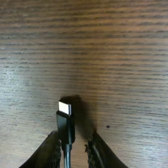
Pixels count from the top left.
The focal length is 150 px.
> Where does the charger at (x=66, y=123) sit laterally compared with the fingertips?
0.2 inches left
